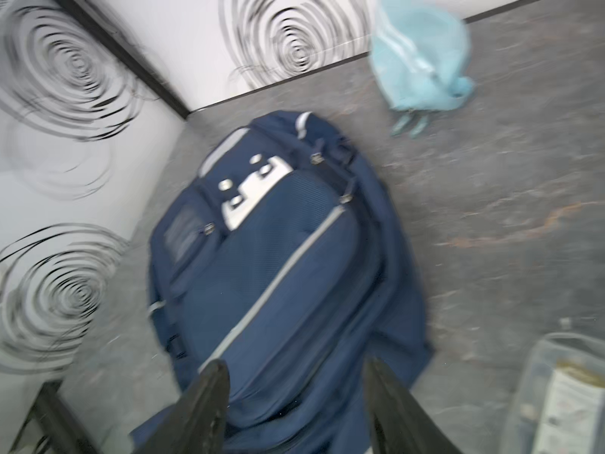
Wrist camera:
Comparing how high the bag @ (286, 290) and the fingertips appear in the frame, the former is higher.
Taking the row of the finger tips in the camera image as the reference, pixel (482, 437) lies below it.
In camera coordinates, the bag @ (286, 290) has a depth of 26.4 cm.
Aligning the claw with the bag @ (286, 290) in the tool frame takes 0.6 cm to the left and 8.8 cm down.
